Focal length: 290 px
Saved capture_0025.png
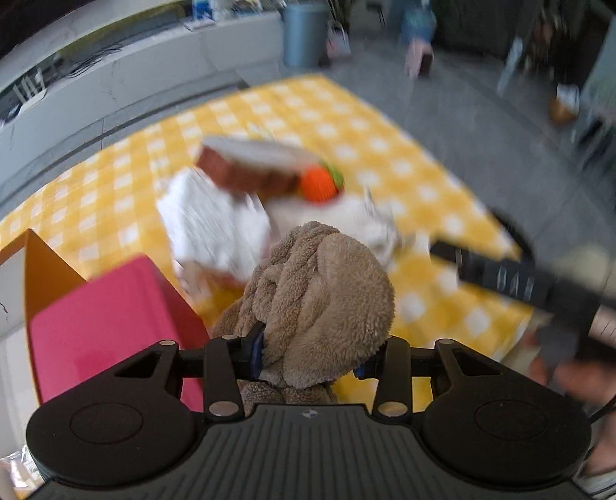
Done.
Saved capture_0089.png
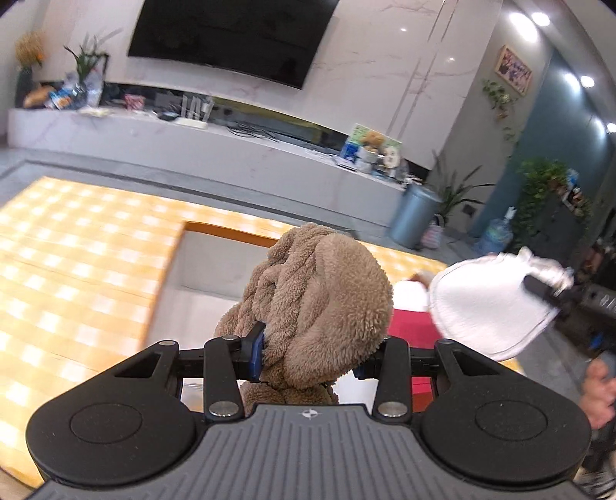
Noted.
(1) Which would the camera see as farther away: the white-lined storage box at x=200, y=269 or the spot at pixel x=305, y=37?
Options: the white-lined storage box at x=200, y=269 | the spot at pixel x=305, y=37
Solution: the spot at pixel x=305, y=37
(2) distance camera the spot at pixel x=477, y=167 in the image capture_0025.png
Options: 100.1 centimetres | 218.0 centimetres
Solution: 100.1 centimetres
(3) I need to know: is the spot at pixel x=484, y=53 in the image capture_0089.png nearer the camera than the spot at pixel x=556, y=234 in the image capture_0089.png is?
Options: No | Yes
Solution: Yes
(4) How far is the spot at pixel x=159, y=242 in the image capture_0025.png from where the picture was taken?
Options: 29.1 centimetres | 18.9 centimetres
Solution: 29.1 centimetres
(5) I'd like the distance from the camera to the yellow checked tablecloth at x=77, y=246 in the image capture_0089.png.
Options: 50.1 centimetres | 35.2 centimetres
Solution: 35.2 centimetres
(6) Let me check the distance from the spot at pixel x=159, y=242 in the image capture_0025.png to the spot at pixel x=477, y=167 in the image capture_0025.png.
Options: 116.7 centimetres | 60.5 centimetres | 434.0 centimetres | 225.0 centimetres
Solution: 116.7 centimetres
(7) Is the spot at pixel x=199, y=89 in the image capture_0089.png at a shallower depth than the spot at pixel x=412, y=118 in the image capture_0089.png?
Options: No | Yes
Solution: Yes
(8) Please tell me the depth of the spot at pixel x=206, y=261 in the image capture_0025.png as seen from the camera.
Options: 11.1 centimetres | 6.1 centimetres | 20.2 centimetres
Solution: 20.2 centimetres
